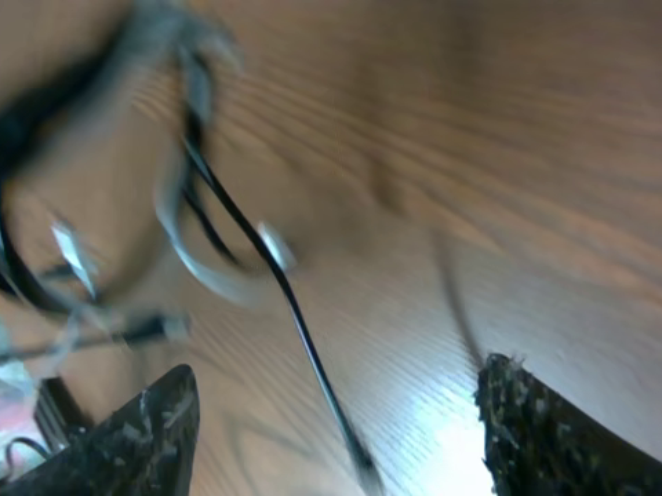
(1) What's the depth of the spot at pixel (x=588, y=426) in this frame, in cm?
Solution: In this image, the depth of the spot at pixel (x=588, y=426) is roughly 7.2 centimetres.
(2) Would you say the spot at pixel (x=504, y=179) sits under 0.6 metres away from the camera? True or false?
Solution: True
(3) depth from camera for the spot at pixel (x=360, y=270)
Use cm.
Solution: The estimated depth of the spot at pixel (x=360, y=270) from the camera is 30.4 centimetres.
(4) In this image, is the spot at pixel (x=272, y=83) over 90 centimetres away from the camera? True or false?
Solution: False
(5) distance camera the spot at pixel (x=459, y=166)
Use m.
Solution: In camera coordinates, the spot at pixel (x=459, y=166) has a depth of 0.264 metres.
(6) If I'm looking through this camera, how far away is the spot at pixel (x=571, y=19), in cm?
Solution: The z-distance from the camera to the spot at pixel (x=571, y=19) is 23.1 centimetres.
